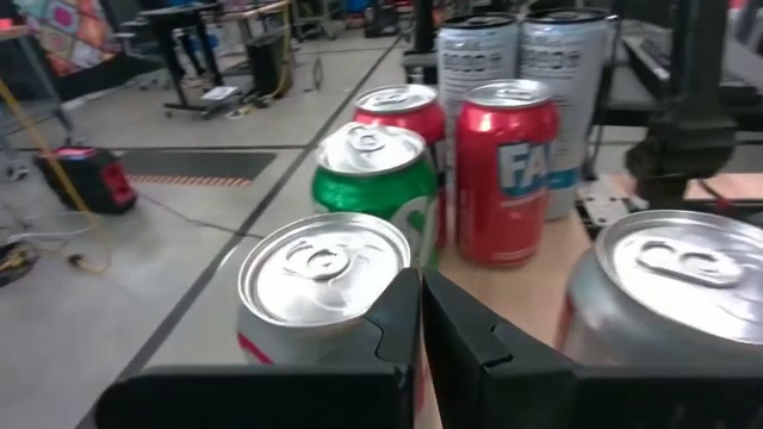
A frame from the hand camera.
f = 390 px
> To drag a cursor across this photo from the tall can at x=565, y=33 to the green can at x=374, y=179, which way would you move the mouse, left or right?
left
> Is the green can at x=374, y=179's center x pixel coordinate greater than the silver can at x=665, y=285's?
no
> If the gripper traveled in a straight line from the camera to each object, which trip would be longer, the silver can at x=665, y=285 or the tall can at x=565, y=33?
the tall can
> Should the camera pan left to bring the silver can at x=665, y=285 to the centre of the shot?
no
